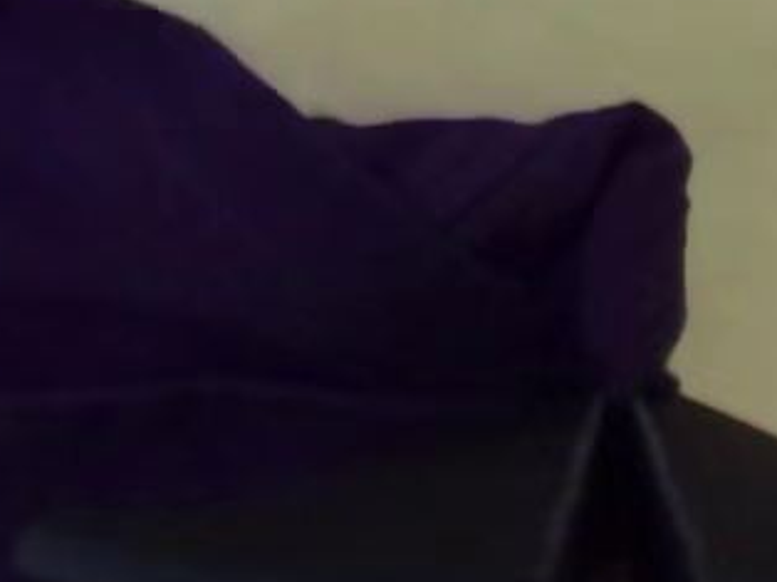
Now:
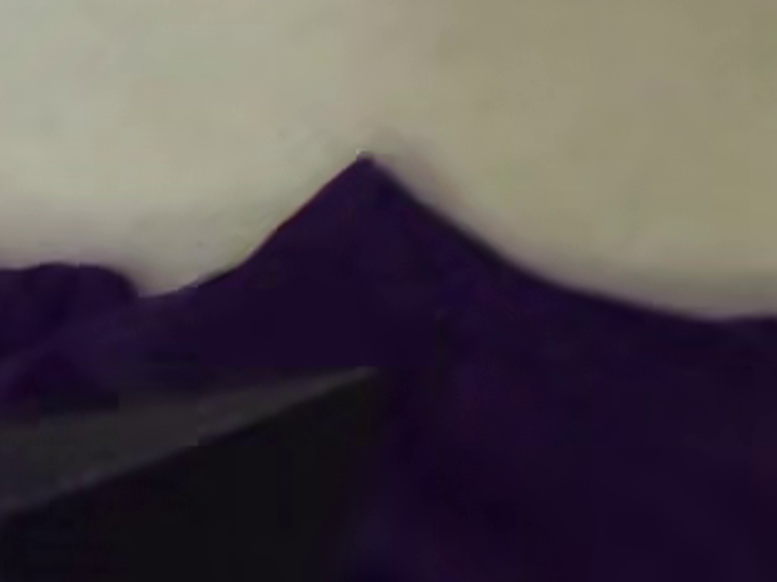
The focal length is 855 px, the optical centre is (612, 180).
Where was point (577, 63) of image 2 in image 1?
out of view
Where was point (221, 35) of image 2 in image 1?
out of view
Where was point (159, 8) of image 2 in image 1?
out of view
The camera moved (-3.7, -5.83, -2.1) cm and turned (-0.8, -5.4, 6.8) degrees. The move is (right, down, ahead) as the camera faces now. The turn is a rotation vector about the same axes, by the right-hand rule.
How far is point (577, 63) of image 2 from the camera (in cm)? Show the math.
Match in image 1: out of view, so can't triangulate
Depth ~ 27.4 cm
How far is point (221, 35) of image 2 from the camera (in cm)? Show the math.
Match in image 1: out of view, so can't triangulate
Depth ~ 26.9 cm
